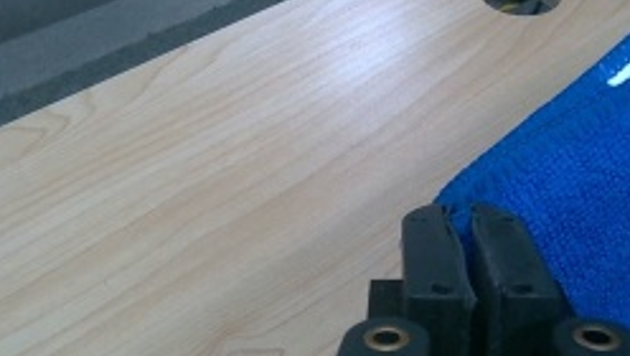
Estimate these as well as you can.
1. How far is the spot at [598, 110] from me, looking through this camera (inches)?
In camera coordinates, the spot at [598, 110] has a depth of 4.4 in.
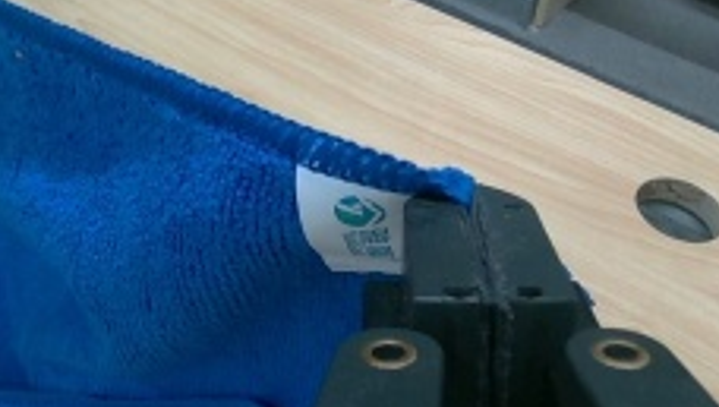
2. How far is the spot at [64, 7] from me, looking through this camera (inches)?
In camera coordinates, the spot at [64, 7] has a depth of 19.0 in.
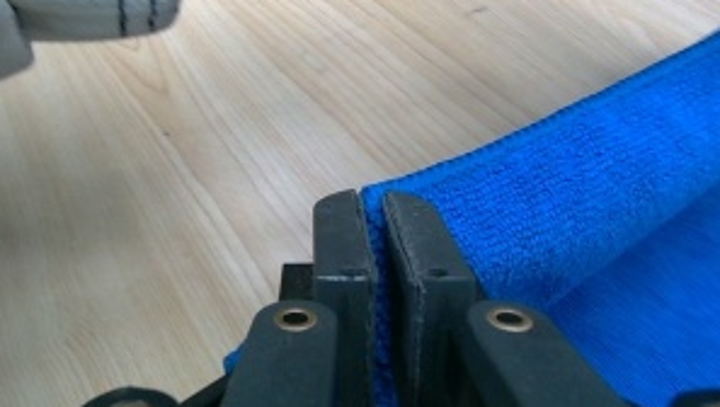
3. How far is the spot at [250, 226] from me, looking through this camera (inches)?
In camera coordinates, the spot at [250, 226] has a depth of 7.9 in.
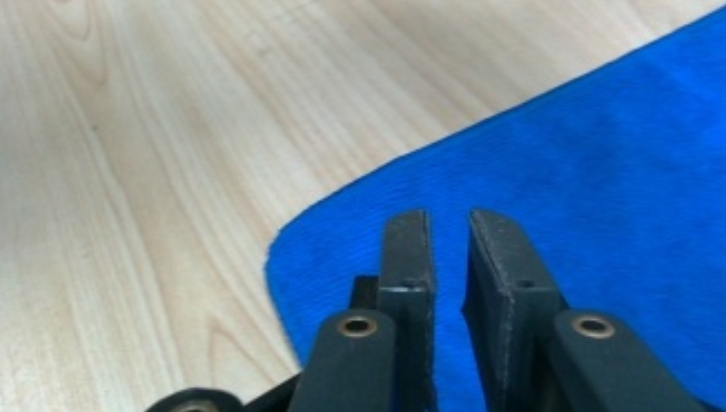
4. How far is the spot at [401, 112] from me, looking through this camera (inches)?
In camera coordinates, the spot at [401, 112] has a depth of 8.0 in.
